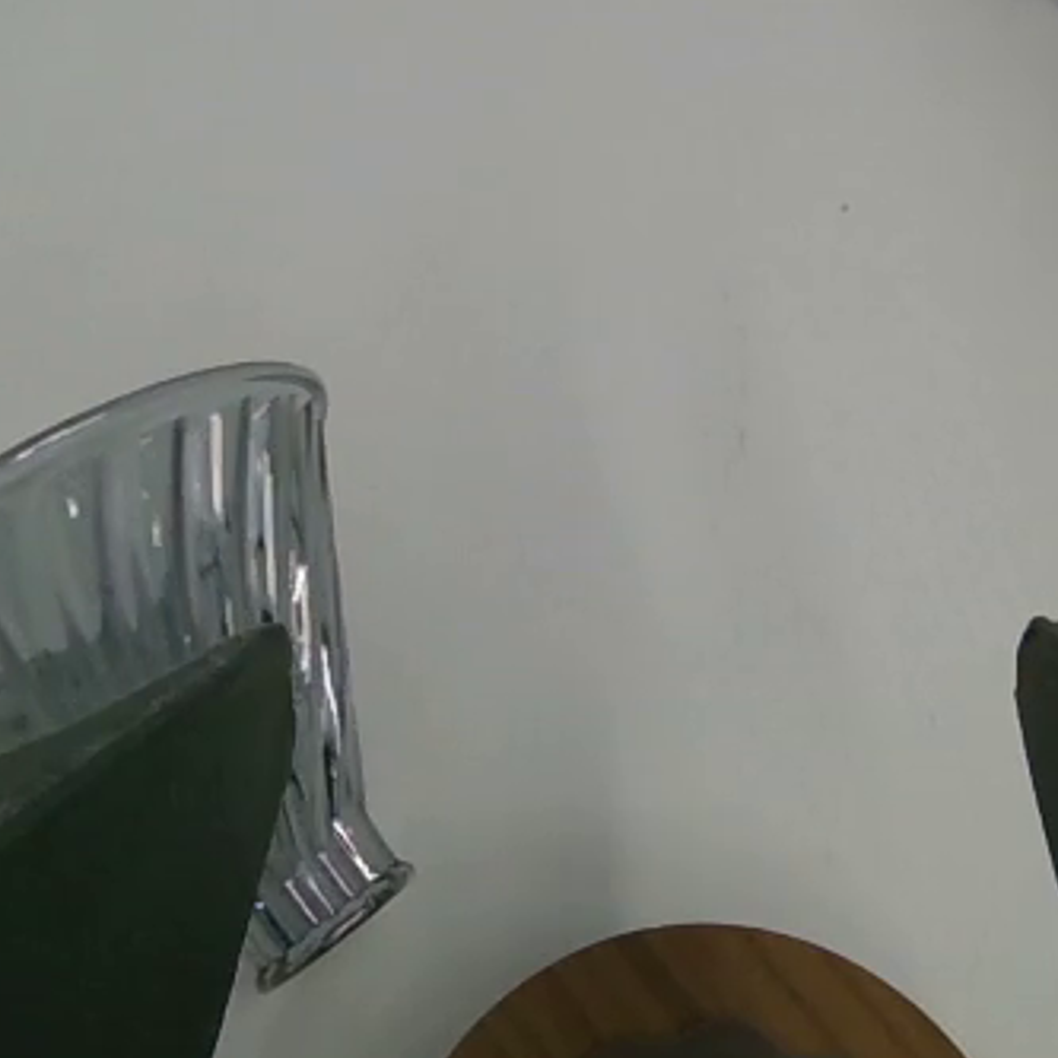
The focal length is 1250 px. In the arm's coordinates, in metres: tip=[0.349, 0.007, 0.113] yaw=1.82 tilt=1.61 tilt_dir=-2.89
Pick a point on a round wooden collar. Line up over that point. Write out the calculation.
Round wooden collar: at (649, 1005)
Going straight down, the gripper lands at: (643, 928)
Gap right in the image ≈ 0.001 m
Gap up in the image ≈ -0.013 m
Image right, in the arm's axes = (cos(yaw), sin(yaw)) = (cos(1.82), sin(1.82)) = (-0.247, 0.969)
Image up, in the arm's axes = (-sin(yaw), cos(yaw)) = (-0.969, -0.247)
Move = gap right · image right + gap up · image up = 0.001 · (-0.247, 0.969) + (-0.013) · (-0.969, -0.247) = (0.012, 0.004) m
Goal = tip + move = (0.349, 0.007) + (0.012, 0.004) = (0.361, 0.011) m
Length of the move = √(0.012² + 0.004²) = 0.013 m
Lined up before moving (within 0.02 m)? 0.013 < 0.02, so yes
